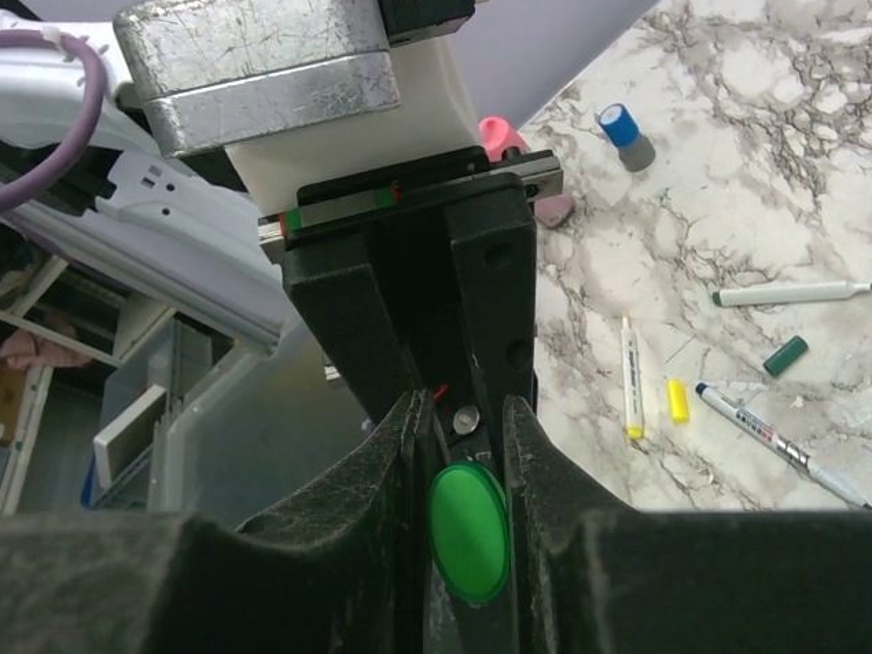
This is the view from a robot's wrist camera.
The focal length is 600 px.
In what sideways direction, relative to this photo, does the white pen at [773, 293] have to be moved to line up with the gripper?
Options: right | left
left
Toward the white pen at [773, 293]: must the small green plastic cap at [466, 496] shift left or right in the frame?
Options: right | left
right
With the camera as the reference point, is the small green plastic cap at [466, 496] farther or closer than the white pen at [773, 293]?
Options: closer | farther
closer
In image coordinates, must the small green plastic cap at [466, 496] move up or down to reach the white pen at [773, 293]?
Options: up | down
up
